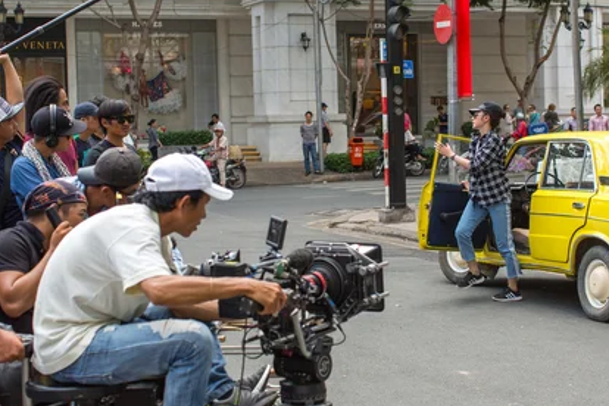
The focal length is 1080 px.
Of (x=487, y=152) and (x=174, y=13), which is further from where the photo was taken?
(x=174, y=13)

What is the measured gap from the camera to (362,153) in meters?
29.7

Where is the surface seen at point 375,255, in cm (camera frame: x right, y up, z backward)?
(33, -24, -504)

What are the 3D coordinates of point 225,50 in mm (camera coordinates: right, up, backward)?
(-2645, 5121, -36164)

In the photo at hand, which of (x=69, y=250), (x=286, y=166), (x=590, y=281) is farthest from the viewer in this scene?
(x=286, y=166)

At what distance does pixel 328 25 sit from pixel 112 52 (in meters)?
7.24

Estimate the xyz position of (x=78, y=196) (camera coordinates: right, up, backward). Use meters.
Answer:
(-1.01, 0.03, -4.84)

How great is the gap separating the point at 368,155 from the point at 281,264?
26113 millimetres

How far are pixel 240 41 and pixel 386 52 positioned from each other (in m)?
20.3

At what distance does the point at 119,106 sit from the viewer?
7.71m

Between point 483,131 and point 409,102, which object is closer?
point 483,131

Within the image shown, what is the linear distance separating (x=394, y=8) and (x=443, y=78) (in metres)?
23.1

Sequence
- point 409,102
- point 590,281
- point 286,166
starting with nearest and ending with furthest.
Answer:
1. point 590,281
2. point 286,166
3. point 409,102

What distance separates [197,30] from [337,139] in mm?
6486

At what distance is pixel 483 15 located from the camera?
3806cm

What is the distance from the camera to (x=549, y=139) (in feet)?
33.3

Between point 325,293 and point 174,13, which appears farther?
point 174,13

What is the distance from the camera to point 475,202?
999 centimetres

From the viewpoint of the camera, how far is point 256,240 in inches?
597

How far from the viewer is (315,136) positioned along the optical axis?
2933cm

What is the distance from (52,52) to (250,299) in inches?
1258

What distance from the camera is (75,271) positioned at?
416 centimetres

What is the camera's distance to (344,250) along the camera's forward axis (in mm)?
4838
